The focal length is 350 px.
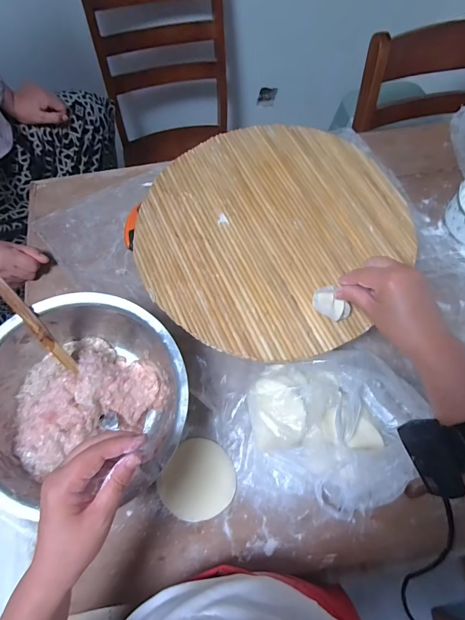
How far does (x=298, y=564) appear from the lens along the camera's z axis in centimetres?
44.2

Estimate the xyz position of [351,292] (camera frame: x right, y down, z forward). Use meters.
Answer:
(0.140, -0.019, 0.419)

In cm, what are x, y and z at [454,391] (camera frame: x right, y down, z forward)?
(21.2, 7.9, 33.6)

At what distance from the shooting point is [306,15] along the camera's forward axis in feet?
4.701

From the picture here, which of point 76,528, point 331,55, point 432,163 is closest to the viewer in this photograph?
point 76,528

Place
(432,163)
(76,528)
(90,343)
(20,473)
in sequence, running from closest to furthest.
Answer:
(76,528) < (20,473) < (90,343) < (432,163)

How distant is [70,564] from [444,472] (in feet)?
1.100

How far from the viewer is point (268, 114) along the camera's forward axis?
1595 mm

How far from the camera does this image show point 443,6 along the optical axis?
1.344 meters

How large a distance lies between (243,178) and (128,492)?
0.483 meters

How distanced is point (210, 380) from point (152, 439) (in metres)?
0.120

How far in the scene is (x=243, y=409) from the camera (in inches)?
20.68

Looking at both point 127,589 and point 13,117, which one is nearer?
point 127,589

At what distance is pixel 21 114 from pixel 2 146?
0.325 ft

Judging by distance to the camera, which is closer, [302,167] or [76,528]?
[76,528]

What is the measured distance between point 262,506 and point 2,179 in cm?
84.8

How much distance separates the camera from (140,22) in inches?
44.89

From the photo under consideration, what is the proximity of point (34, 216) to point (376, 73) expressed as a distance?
2.806 ft

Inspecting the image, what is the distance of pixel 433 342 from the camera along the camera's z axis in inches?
13.93

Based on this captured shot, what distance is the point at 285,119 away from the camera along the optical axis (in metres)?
1.610

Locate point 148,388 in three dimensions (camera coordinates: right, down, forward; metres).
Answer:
(-0.122, 0.115, 0.490)

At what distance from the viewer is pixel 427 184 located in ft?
2.416

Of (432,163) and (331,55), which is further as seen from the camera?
(331,55)
